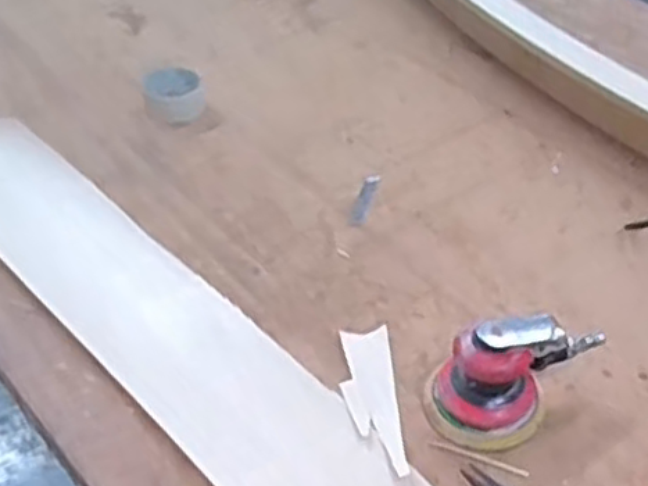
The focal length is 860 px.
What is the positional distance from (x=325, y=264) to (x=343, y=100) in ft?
1.152

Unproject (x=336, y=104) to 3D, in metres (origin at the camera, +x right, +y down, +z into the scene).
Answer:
(0.021, -0.198, 1.245)

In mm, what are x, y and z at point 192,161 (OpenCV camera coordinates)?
(-162, -103, 1132)

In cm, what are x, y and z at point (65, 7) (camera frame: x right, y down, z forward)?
(-40.0, -37.2, 145.3)

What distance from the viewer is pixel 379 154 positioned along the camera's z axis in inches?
45.78

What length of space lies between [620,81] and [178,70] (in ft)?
2.008

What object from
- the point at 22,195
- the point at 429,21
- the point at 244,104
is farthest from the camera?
the point at 429,21

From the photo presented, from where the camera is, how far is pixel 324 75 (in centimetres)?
129.9

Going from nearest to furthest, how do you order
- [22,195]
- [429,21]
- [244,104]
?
[22,195], [244,104], [429,21]

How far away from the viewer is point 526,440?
794 mm

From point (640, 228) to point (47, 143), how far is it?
2.455 ft

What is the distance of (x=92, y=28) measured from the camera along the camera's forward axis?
140.2 cm

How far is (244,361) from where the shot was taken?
2.887ft

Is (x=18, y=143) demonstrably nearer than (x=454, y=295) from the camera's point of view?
No

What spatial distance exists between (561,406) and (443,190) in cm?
35.7

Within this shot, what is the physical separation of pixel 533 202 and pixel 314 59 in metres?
0.453

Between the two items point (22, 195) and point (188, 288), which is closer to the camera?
point (188, 288)

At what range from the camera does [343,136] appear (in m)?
1.191

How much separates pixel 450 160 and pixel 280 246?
0.279 metres

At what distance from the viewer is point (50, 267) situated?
97.9cm

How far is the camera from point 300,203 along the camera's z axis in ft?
3.510

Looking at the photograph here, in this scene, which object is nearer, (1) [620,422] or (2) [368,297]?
(1) [620,422]

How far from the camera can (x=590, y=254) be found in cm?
98.4
